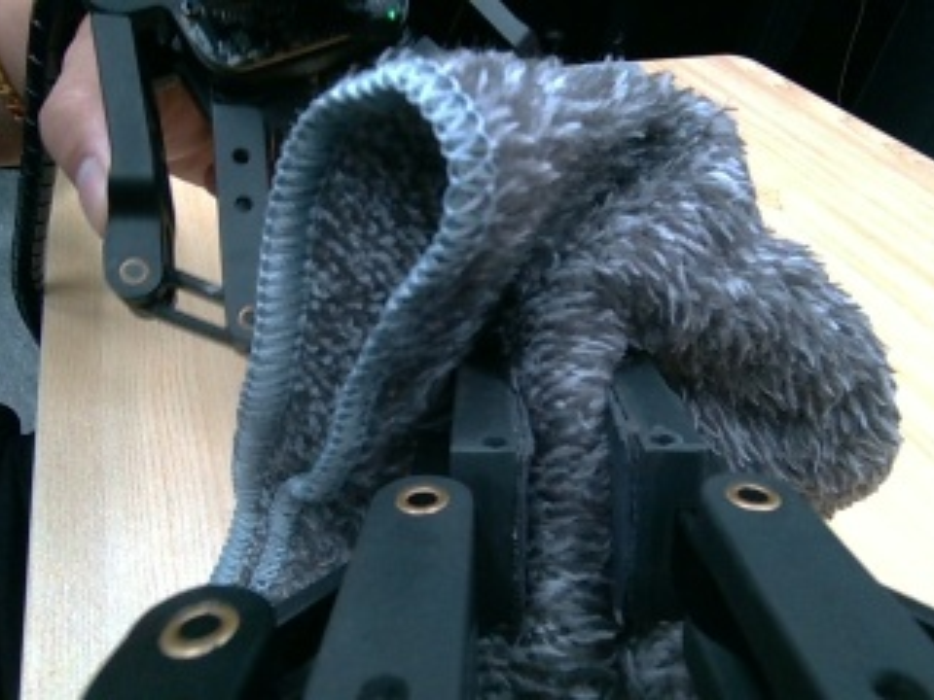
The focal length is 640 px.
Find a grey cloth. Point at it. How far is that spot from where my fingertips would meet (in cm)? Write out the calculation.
Where the fingertips would meet: at (548, 386), depth ≈ 11.2 cm
Grey cloth: at (640, 275), depth ≈ 8.9 cm
Ahead = object depth - fingertip depth = 8.9 - 11.2 = -2.3 cm
Right of the fingertips ≈ 1.1 cm
Down from the fingertips ≈ -1.7 cm
Distance = √(ahead² + right² + down²) = √((-2.3)² + 1.1² + (-1.7)²) = 3.1 cm
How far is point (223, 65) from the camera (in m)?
0.123
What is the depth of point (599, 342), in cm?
9.0
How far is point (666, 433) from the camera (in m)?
0.077
